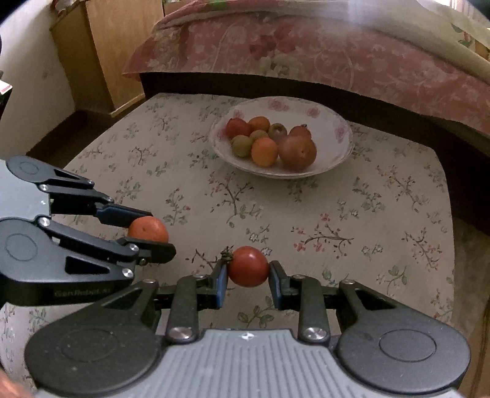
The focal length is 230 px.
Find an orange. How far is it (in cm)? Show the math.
Location: (264, 148)
Edge pixels: (251, 149), (277, 154)
Span in pixels = sqrt((277 - 251)**2 + (154 - 149)**2) = 26 px
Real span ~ 3.0 cm
Depth = focal length * real span / span in pixels = 230 * 3.0 / 26 = 26.5 cm
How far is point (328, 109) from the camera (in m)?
0.291
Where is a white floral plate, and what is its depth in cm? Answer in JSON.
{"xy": [330, 132], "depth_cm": 28.5}
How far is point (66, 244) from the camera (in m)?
0.095
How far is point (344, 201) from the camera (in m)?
0.233
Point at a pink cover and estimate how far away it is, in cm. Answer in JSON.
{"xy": [341, 54], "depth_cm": 25.9}
